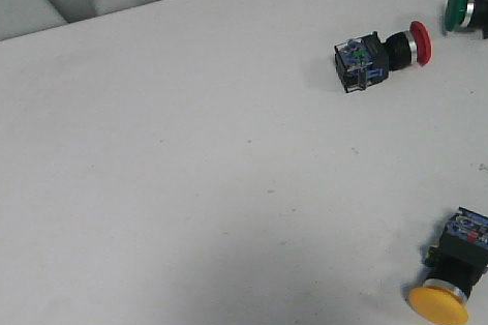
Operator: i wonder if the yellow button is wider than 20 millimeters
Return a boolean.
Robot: True
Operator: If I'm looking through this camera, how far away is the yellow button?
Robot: About 325 millimeters.
